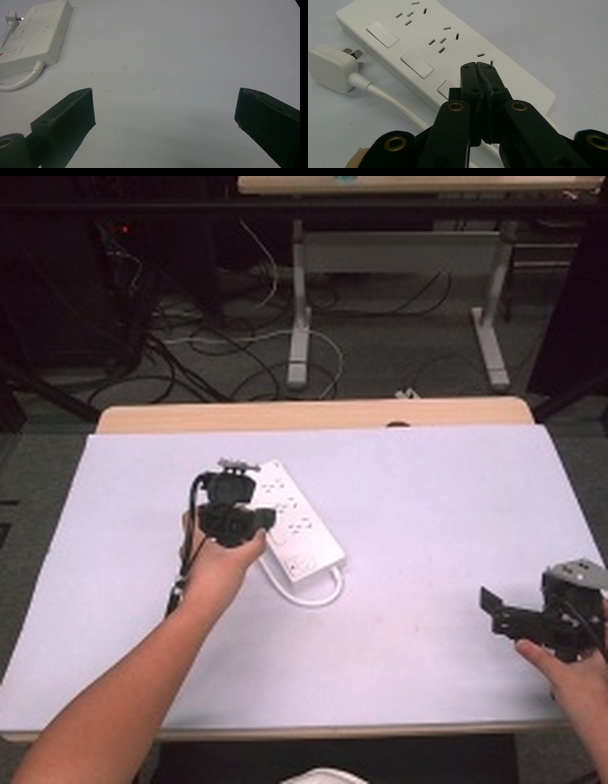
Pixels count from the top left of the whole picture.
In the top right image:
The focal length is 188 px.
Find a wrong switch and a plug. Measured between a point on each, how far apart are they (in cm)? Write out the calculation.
Wrong switch: pixel (417, 64), depth ≈ 16.8 cm
Plug: pixel (329, 65), depth ≈ 14.6 cm
Offset in the image plane ≈ 6.3 cm
Depth offset = 16.8 − 14.6 = 2.2 cm
Total distance = √(offset in the image plane² + depth offset²) = √(6.3² + 2.2²) = 6.7 cm
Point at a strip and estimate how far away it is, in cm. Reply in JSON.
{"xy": [423, 38], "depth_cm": 18.0}
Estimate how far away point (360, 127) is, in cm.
16.2
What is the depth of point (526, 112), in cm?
7.3
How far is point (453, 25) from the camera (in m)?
0.192
